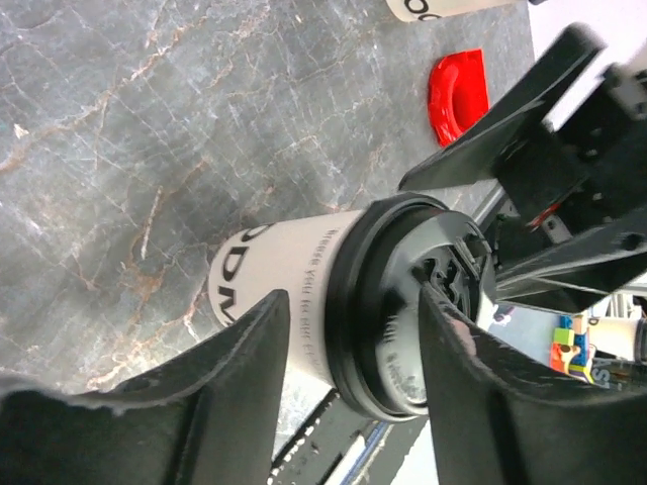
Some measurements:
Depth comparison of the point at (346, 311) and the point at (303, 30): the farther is the point at (303, 30).
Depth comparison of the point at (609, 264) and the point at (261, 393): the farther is the point at (609, 264).
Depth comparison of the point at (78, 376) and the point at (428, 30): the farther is the point at (428, 30).
